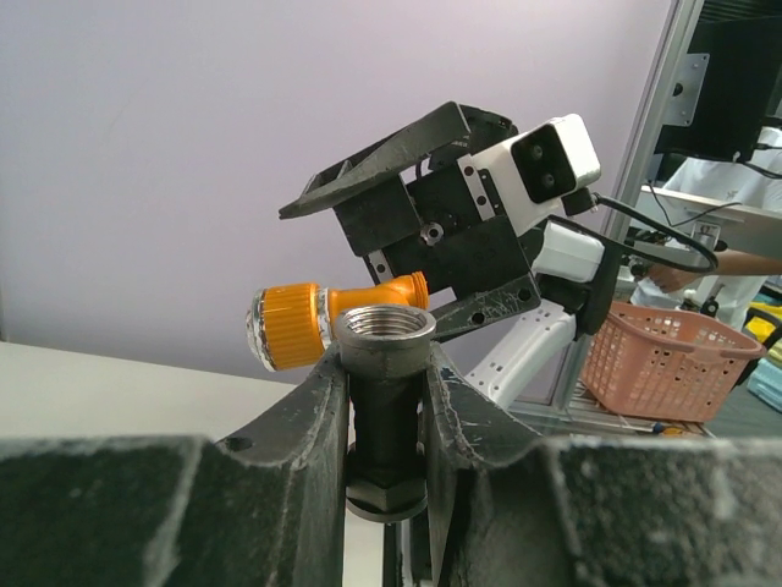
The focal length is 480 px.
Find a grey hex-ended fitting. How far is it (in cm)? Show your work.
Position in the image: (384, 339)
Edges: (339, 341), (429, 341)
Size in pixels = 429 − 339 = 90 px
Physical size ≈ 2.2 cm
Distance = focal length × physical size ÷ size in pixels = 480 × 2.2 ÷ 90 = 11.7 cm
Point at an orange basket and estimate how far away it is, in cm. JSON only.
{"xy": [657, 363], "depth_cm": 82.8}
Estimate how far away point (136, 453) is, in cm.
3.5
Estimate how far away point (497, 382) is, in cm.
54.8
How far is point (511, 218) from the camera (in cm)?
30.2
